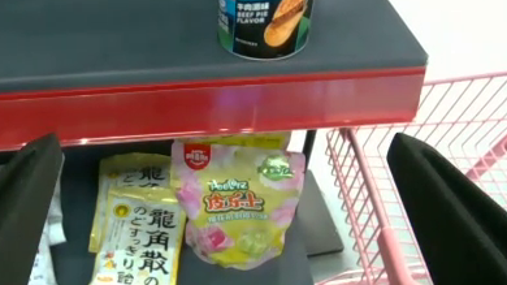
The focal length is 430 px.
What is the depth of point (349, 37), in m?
0.314
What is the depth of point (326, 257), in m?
1.234
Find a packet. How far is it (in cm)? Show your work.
Position in the image: (137, 258)
Edges: (104, 239), (179, 248)
Size in pixels = √((179 − 104)² + (248 − 239)²) = 76 px
Physical size ≈ 12.0 cm
Distance = focal length × physical size ÷ size in pixels = 430 × 12.0 ÷ 76 = 67.9 cm
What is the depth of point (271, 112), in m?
0.300
